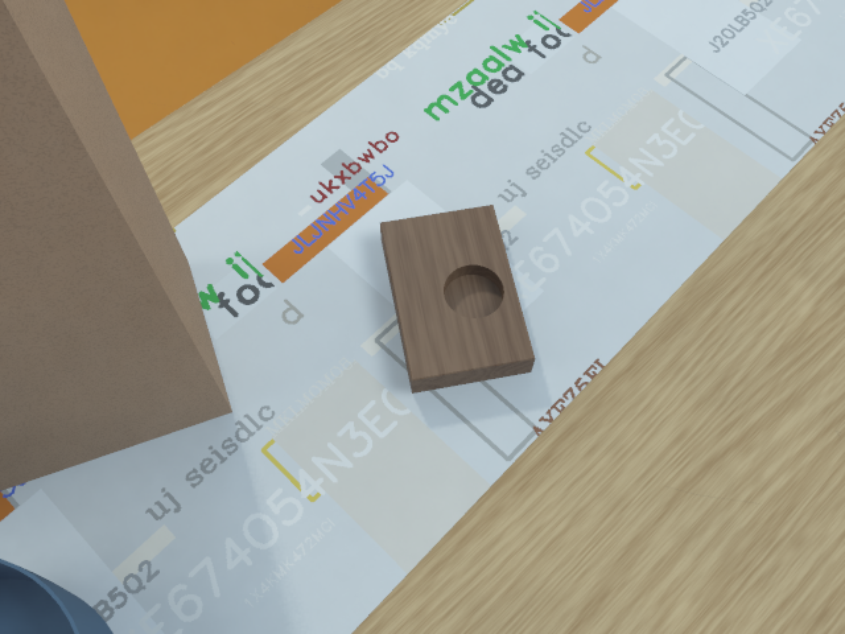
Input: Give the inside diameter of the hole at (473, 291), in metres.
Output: Roughly 0.03 m.
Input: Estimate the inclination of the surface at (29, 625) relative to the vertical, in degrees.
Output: Roughly 90°.
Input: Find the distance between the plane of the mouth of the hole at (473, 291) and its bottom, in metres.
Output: Roughly 0.01 m.
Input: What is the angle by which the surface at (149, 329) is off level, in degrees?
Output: Roughly 90°.
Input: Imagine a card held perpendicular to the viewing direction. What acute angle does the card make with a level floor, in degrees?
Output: Roughly 26°.
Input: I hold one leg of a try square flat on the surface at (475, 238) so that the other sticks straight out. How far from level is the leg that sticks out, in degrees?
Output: Roughly 90°.
